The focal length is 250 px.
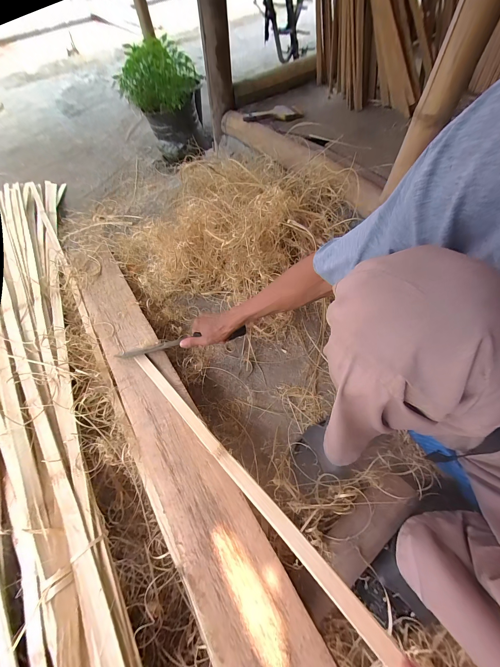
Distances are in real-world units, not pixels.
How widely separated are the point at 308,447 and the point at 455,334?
44.3 cm

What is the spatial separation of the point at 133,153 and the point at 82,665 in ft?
5.659

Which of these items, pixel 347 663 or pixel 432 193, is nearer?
pixel 432 193

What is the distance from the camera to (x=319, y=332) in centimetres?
66.0

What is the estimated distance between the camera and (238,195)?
28.81 inches

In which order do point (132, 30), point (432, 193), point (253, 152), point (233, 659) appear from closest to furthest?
point (432, 193) < point (233, 659) < point (253, 152) < point (132, 30)

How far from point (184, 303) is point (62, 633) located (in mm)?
665

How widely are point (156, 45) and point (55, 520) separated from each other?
148.0 cm

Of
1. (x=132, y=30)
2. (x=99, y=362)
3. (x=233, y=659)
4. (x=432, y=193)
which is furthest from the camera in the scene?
(x=132, y=30)

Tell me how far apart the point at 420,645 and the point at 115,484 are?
578 mm

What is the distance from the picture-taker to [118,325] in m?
0.623

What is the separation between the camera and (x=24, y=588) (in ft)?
1.387

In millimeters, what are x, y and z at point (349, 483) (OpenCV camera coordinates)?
(191, 287, 472)

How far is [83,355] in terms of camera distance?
2.013ft

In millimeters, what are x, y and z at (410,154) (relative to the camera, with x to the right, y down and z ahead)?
(347, -385, 531)

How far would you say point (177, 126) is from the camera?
101.4 cm

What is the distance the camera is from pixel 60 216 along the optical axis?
1024mm

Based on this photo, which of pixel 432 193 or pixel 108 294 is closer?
pixel 432 193

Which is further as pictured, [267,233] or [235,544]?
[267,233]

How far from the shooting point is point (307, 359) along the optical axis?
0.637 metres

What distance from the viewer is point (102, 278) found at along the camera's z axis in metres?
0.722

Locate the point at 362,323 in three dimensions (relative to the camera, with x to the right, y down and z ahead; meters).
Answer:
(0.076, -0.007, 0.165)

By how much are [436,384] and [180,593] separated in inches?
22.55
